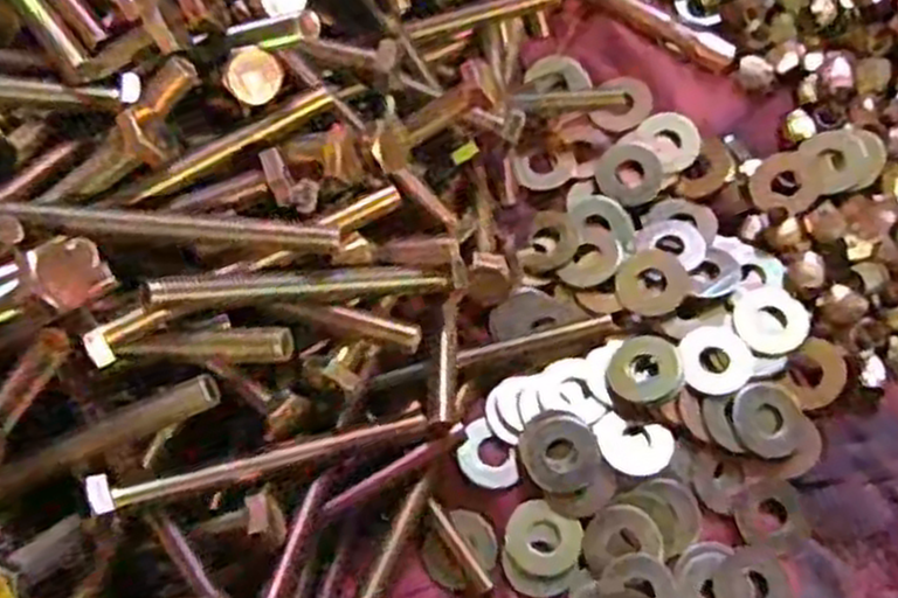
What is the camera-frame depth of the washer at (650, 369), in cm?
31.3
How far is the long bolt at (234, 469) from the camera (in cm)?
26.6
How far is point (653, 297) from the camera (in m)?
0.322
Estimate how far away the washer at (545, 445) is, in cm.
30.6
